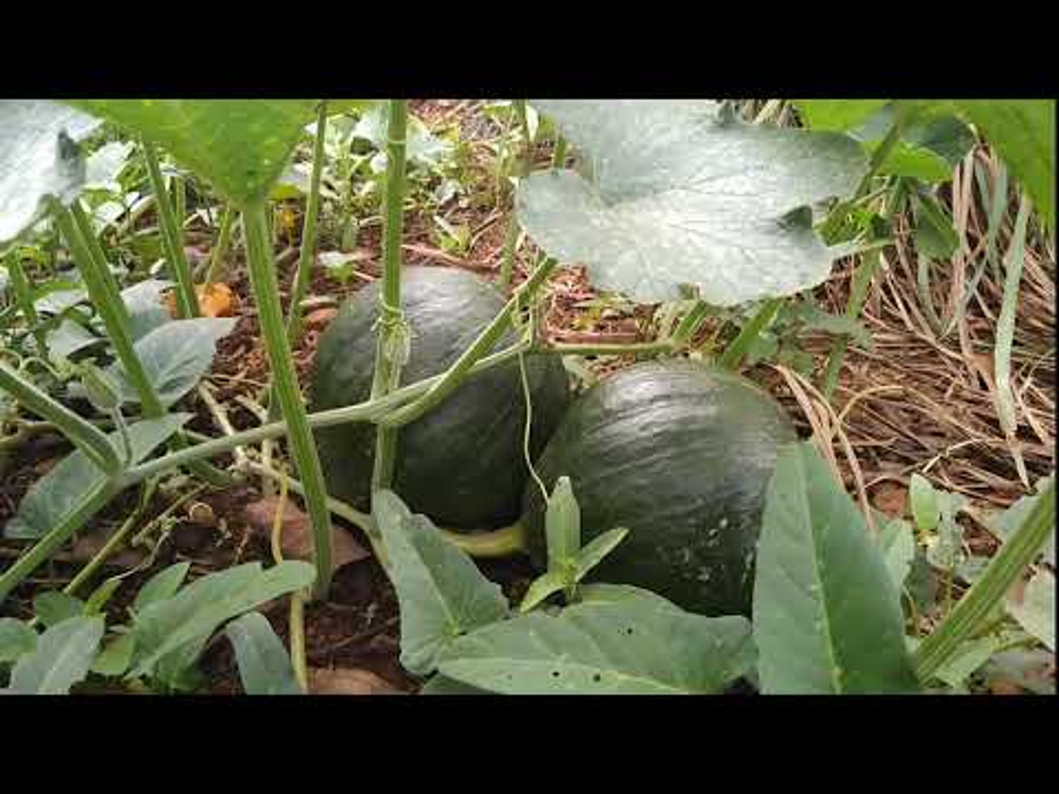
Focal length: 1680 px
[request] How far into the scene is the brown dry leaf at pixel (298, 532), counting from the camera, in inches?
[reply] It's about 54.6in away.
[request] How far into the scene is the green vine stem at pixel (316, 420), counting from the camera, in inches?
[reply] It's about 47.6in away.
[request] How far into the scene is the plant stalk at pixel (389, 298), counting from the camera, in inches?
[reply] It's about 48.4in away.
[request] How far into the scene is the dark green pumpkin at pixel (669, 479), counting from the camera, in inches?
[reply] It's about 48.1in away.
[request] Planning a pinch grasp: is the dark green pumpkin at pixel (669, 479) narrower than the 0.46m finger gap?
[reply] yes
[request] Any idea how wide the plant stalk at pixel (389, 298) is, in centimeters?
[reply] About 1.3cm across.
